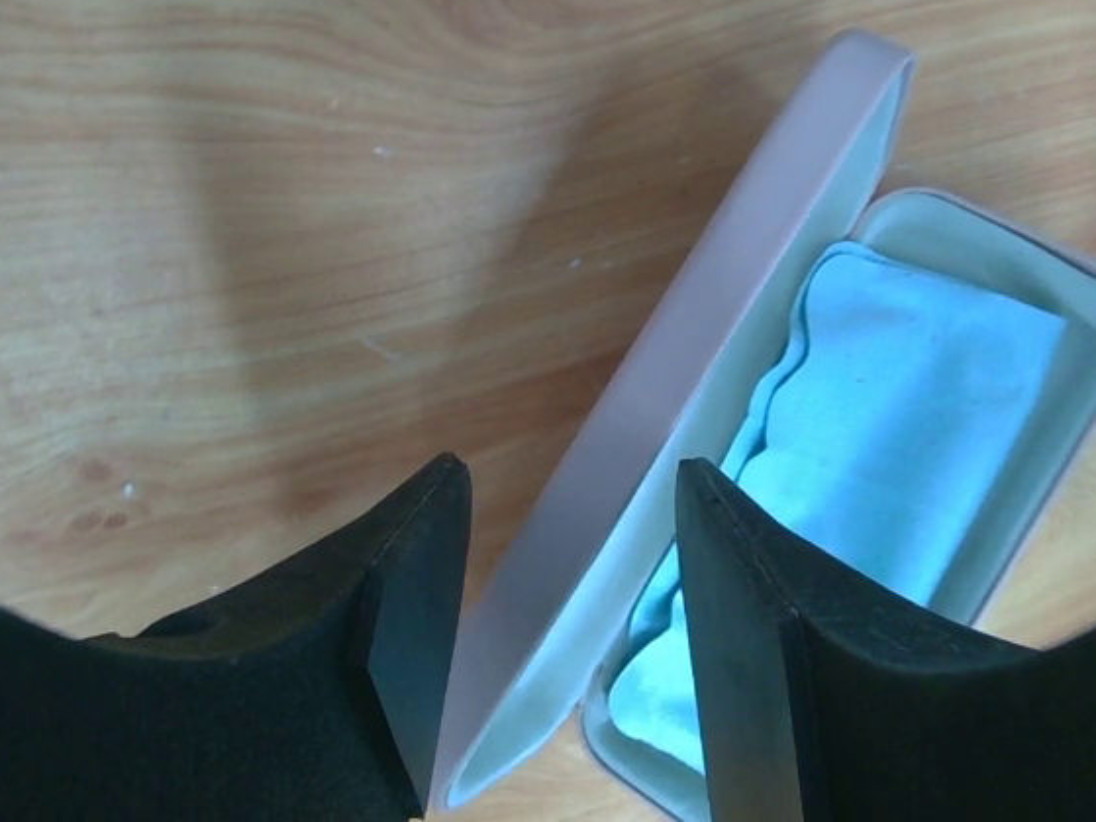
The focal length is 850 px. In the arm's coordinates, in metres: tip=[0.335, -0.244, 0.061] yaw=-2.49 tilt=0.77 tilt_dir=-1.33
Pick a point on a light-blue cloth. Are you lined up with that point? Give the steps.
Light-blue cloth: at (896, 395)
Going straight down, the gripper lands at: (569, 465)
Gap right in the picture ≈ 0.089 m
Gap up in the picture ≈ 0.003 m
Picture right, in the arm's axes = (cos(yaw), sin(yaw)) = (cos(-2.49), sin(-2.49)) = (-0.795, -0.606)
Picture up, in the arm's axes = (-sin(yaw), cos(yaw)) = (0.606, -0.795)
Move = gap right × picture right + gap up × picture up = 0.089 × (-0.795, -0.606) + 0.003 × (0.606, -0.795) = (-0.069, -0.056) m
Target = tip + move = (0.335, -0.244) + (-0.069, -0.056) = (0.266, -0.300) m
Length of the move = √((-0.069)² + (-0.056)²) = 0.089 m
Lined up (within 0.02 m)? 0.089 ≥ 0.02, so no
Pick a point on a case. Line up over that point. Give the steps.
Case: at (544, 630)
Going straight down, the gripper lands at: (569, 465)
Gap right in the picture ≈ -0.006 m
Gap up in the picture ≈ -0.028 m
Picture right, in the arm's axes = (cos(yaw), sin(yaw)) = (cos(-2.49), sin(-2.49)) = (-0.795, -0.606)
Picture up, in the arm's axes = (-sin(yaw), cos(yaw)) = (0.606, -0.795)
Move = gap right × picture right + gap up × picture up = -0.006 × (-0.795, -0.606) + (-0.028) × (0.606, -0.795) = (-0.012, 0.026) m
Target = tip + move = (0.335, -0.244) + (-0.012, 0.026) = (0.323, -0.218) m
Length of the move = √((-0.012)² + 0.026²) = 0.029 m
Lined up before the move (within 0.02 m)? 0.029 ≥ 0.02, so no
